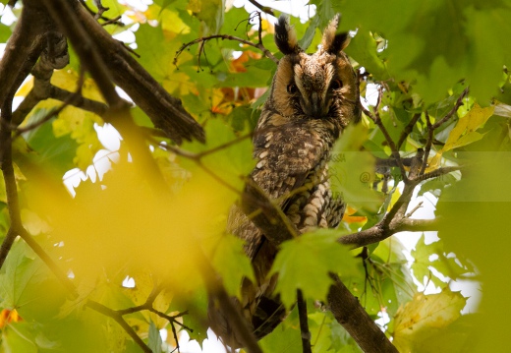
Question: Would you say the surface at (491, 212) or the thin twig near (230, 38) is farther from the camera?
Answer: The thin twig near (230, 38).

Question: Would you say the long-eared owl sits under 500 mm away from the camera? Return a boolean.
Answer: False

Question: What's the camera depth reading for the surface at (120, 196)?
Answer: 701 mm.

Question: Please report the distance between the lens and the surface at (78, 36).
Answer: 613 mm.

Question: Please tell me the depth of the surface at (53, 303) as seen from the camera.
Answer: 907 mm.

Question: Estimate the true distance between the surface at (491, 212) and the long-eared owl near (293, 160).
Answer: 461 mm.

